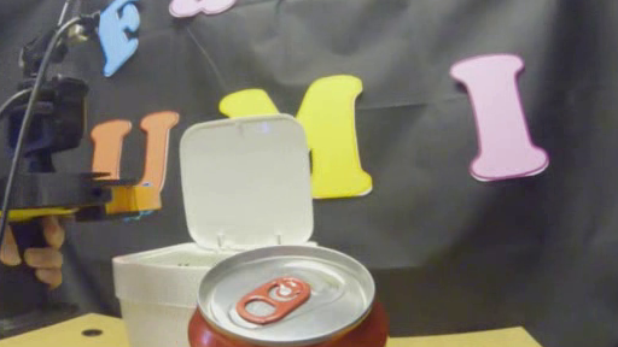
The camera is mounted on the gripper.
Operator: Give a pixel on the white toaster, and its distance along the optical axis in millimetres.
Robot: Not in view
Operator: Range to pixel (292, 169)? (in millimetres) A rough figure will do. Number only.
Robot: 509
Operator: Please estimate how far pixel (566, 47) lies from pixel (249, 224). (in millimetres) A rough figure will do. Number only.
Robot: 789
